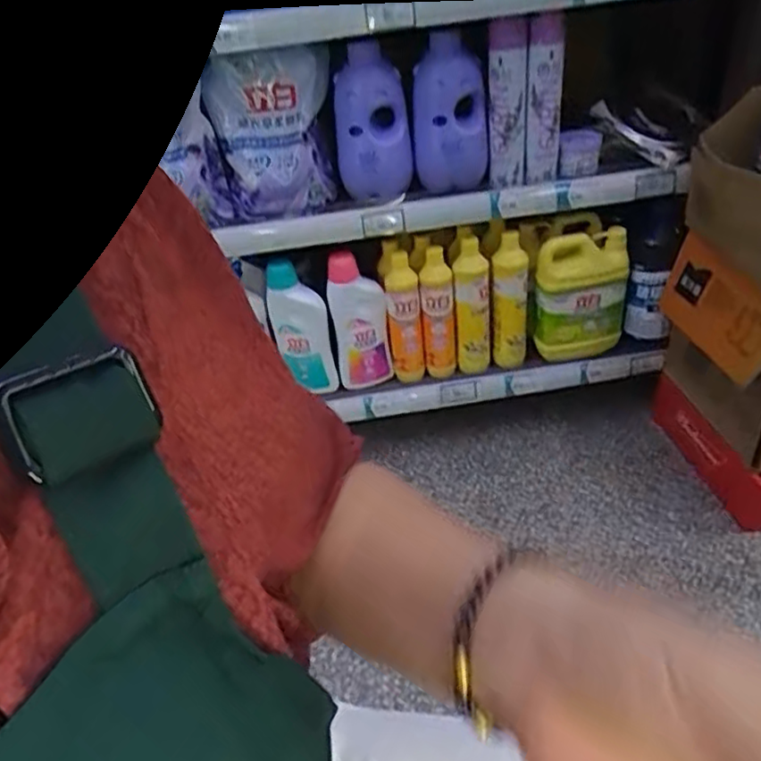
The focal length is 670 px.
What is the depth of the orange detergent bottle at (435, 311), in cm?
113.8
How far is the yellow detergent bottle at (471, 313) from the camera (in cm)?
113.1
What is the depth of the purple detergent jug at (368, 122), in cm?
103.5
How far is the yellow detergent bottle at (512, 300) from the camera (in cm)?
112.6
